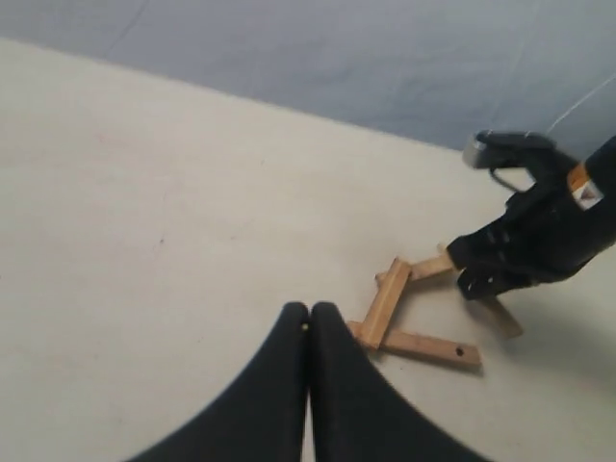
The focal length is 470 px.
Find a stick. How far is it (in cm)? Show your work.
Pixel: (379, 315)
Edge pixels: (374, 298), (395, 308)
Apparent span = √((395 − 374)² + (308 − 298)²) = 23 px
Physical span ≈ 1.8 cm
Depth = focal length × physical span / apparent span = 470 × 1.8 / 23 = 36.8 cm
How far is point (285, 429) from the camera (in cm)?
6.5
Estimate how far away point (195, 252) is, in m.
0.385
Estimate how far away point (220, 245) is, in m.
0.402
